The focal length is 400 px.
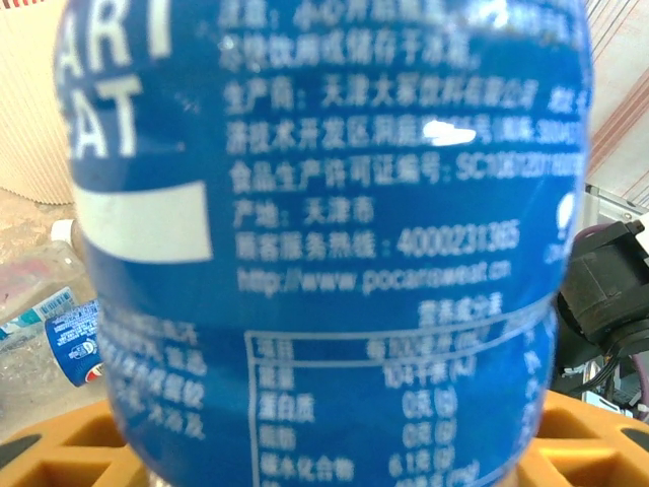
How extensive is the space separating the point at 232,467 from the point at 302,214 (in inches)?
1.28

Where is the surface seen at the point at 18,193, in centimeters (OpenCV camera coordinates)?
(-31.4, -5.0, 40.7)

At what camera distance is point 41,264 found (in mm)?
351

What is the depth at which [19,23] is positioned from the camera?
26.7 centimetres

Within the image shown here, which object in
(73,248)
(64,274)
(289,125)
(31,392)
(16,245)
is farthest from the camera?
(16,245)

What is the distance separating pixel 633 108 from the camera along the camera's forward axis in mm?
499

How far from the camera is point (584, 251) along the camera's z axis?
309 millimetres

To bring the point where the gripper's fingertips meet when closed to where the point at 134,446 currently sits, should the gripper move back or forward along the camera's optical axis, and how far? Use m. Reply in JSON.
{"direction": "back", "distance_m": 0.035}

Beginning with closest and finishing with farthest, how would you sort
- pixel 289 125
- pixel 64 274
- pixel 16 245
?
pixel 289 125
pixel 64 274
pixel 16 245

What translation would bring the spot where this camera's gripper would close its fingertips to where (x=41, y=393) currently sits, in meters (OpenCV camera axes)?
(-0.197, 0.072, 0.180)

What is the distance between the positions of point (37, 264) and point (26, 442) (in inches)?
14.29

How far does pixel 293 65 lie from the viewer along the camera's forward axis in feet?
0.143

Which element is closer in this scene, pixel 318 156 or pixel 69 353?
pixel 318 156

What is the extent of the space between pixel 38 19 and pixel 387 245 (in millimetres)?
338

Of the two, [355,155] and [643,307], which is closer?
[355,155]

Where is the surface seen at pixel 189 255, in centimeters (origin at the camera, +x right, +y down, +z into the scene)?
(-1.6, 0.2, 4.8)

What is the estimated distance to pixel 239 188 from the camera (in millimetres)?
46

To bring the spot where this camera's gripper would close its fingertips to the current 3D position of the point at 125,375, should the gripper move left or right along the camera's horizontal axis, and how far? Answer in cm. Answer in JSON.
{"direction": "left", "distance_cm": 2.8}

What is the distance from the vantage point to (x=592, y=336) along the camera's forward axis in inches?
11.74

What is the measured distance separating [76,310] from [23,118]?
6.58 inches

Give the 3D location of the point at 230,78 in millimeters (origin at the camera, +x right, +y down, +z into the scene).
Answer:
(-10, -18, 44)

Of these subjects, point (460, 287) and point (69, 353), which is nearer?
point (460, 287)

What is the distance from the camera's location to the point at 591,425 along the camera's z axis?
2.47 inches

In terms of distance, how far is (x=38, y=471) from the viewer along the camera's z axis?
0.056 m

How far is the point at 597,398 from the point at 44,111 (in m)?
0.557

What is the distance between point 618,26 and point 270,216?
1.946 ft

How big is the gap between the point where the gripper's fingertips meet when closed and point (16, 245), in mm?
412
